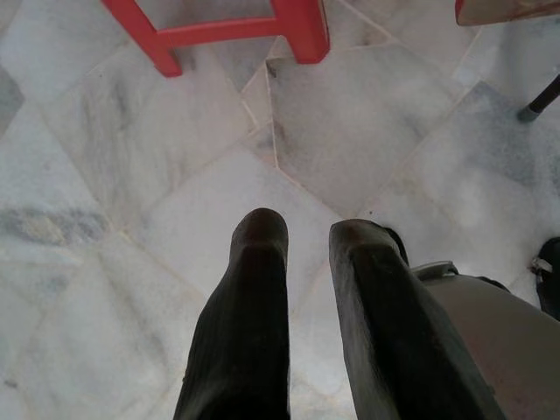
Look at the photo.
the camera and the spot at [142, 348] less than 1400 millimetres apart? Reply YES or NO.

YES.

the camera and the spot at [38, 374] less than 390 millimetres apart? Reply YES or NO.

NO.

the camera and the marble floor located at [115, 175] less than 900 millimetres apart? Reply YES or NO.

YES.

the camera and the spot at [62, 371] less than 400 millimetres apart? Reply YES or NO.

NO.

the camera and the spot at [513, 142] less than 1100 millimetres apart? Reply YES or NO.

YES.

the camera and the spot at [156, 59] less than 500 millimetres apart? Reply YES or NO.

NO.

